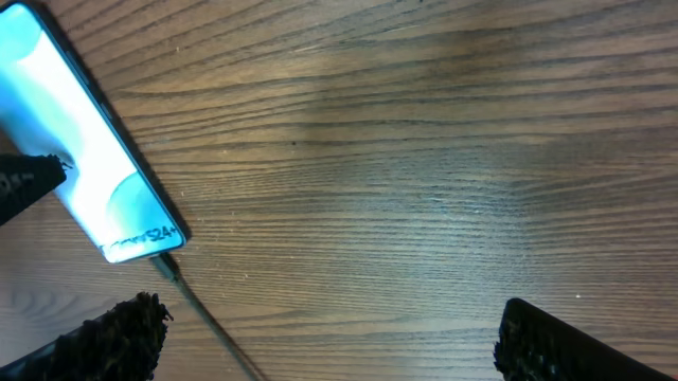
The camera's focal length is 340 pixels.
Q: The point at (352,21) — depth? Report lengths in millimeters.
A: about 143 mm
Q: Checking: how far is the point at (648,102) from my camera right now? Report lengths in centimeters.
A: about 12.9 cm
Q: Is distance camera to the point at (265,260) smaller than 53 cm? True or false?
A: true
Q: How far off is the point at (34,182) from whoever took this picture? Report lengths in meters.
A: about 0.197 m
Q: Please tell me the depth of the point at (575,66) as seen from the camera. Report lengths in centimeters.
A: about 12.9 cm
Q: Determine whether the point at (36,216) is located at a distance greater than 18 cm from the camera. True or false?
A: true
